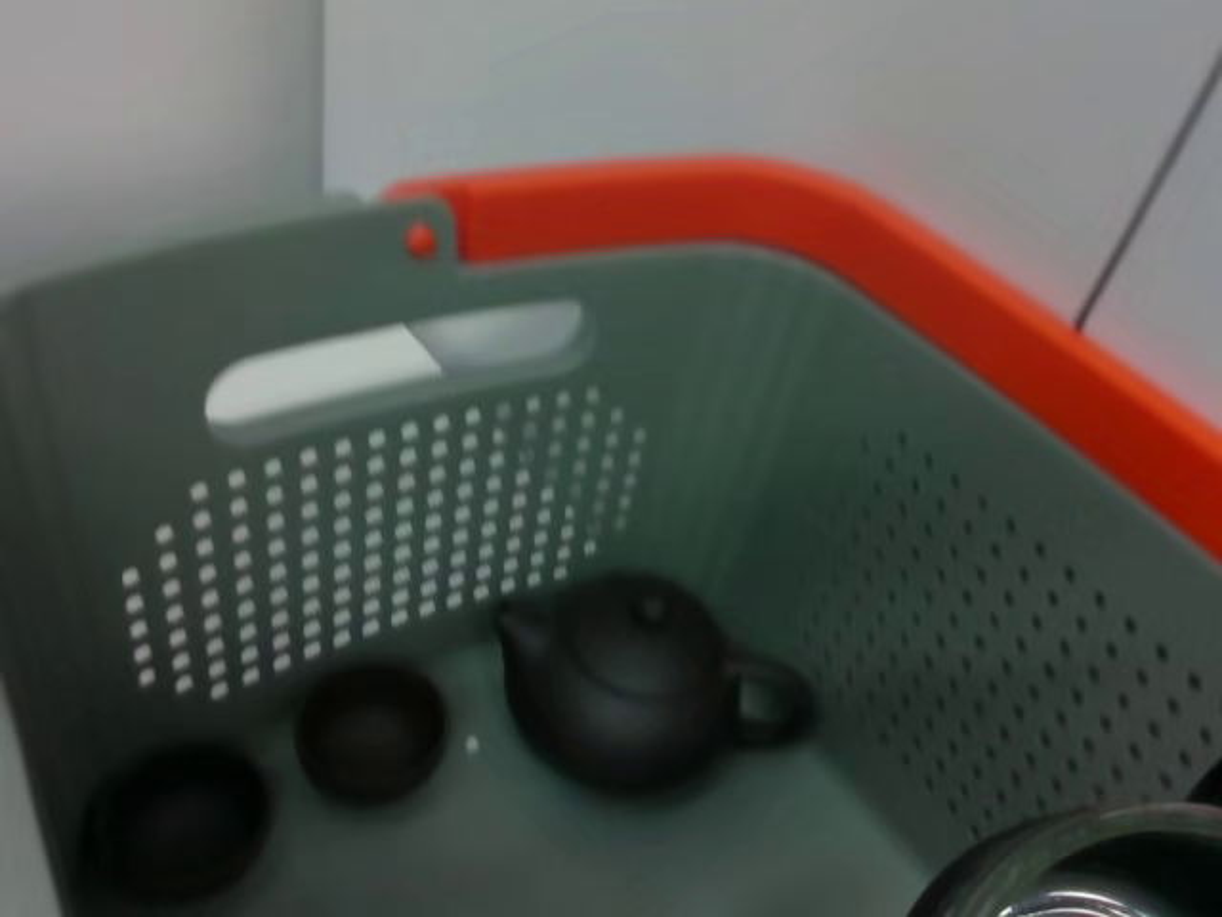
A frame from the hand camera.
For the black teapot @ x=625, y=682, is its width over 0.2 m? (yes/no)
no
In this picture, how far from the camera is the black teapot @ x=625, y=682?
Relative to the camera, the black teapot @ x=625, y=682 sits at a depth of 38.0 cm.
